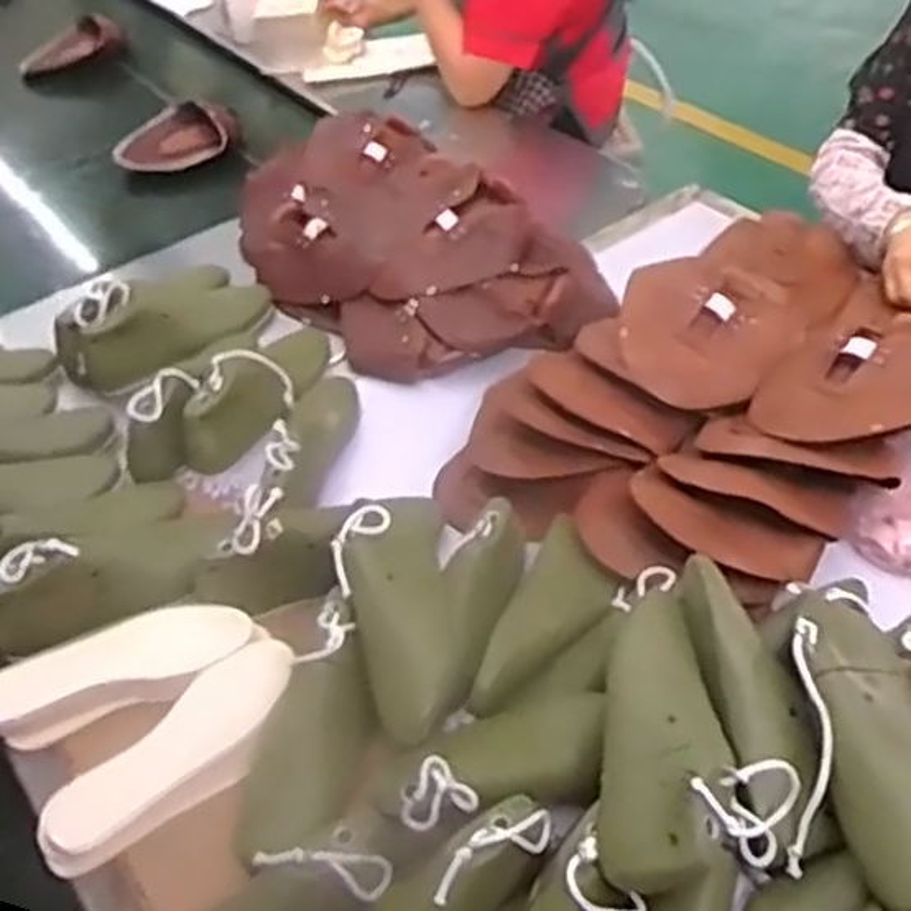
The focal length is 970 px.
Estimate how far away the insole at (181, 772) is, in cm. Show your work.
Endpoints: (47, 864), (293, 662)
Actual span ≈ 27.7 cm
Apparent span = sqrt((293 - 47)^2 + (864 - 662)^2) = 318 px
Distance from the camera = focal length * actual span / apparent span = 970 * 27.7 / 318 = 84.5 cm
